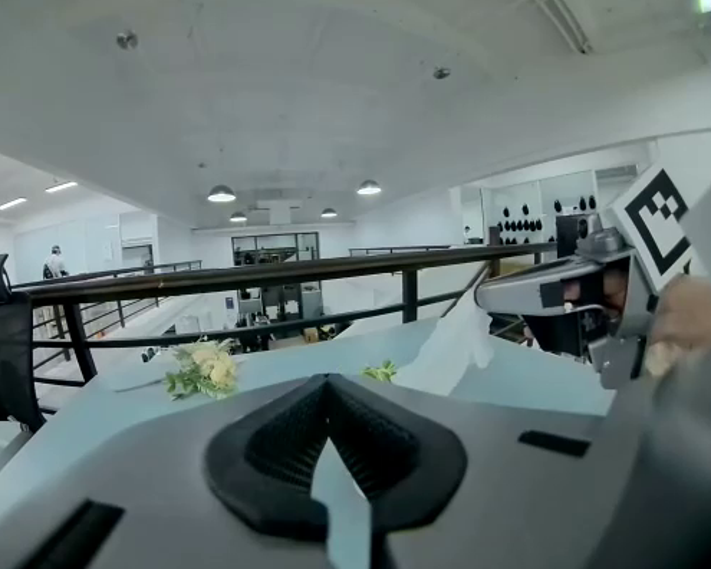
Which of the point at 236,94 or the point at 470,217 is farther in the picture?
the point at 470,217

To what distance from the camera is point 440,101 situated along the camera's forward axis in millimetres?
2779

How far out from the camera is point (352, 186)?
6.084m

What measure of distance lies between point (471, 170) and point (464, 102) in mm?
1237

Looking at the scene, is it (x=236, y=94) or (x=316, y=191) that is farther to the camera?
(x=316, y=191)

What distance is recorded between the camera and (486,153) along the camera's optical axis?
10.003ft

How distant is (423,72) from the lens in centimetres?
217.2

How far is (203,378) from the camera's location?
0.381 meters

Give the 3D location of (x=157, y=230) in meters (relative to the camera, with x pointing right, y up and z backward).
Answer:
(-4.214, 1.085, -3.398)

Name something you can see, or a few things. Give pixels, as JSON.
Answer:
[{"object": "wet wipe", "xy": [454, 357]}]

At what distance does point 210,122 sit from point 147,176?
56.32 inches

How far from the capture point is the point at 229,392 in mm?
393

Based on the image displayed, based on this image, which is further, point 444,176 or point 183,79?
point 444,176

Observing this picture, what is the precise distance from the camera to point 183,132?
95.17 inches

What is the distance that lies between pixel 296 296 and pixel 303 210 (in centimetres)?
340.8

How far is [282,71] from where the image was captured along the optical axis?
1962 millimetres

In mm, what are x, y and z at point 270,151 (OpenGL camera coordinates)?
(-1725, 2795, -3806)

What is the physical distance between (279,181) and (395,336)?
5804mm
